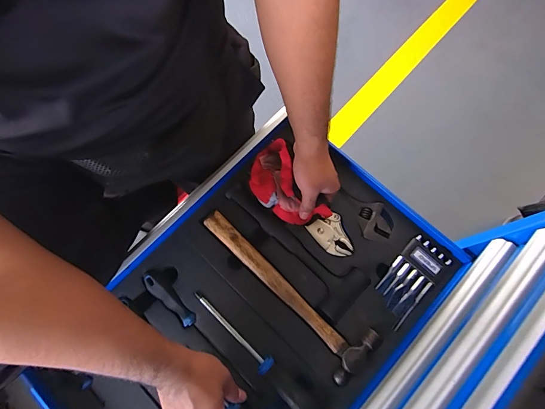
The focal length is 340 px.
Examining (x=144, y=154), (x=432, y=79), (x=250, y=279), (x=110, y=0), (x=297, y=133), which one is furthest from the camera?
(x=432, y=79)

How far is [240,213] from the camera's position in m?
0.58

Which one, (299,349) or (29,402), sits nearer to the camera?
(299,349)

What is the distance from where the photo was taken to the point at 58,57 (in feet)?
0.82

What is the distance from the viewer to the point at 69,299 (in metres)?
0.31

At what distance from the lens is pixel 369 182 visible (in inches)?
22.91

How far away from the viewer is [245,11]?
54.3 cm

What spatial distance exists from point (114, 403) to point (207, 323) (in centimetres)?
17.2

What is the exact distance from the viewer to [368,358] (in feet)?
1.67

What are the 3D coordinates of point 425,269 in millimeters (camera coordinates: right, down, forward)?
(249, 106, 549)

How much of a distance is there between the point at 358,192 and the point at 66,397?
21.68 inches

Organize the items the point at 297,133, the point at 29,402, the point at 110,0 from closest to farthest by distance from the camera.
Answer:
the point at 110,0 → the point at 297,133 → the point at 29,402

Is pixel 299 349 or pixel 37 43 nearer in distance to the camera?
pixel 37 43

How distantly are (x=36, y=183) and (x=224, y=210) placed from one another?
27.0cm

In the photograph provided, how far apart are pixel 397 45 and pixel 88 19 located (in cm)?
175.1

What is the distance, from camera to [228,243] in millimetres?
557

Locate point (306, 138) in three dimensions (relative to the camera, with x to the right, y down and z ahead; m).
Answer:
(0.049, -0.095, 0.486)

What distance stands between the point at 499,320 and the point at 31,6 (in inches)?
18.64

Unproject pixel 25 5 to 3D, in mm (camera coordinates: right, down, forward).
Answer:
(-152, -123, 208)

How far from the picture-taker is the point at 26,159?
38.5 centimetres

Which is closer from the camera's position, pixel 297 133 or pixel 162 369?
pixel 162 369

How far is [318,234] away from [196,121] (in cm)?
27.5

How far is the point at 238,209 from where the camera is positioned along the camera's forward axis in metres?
0.58
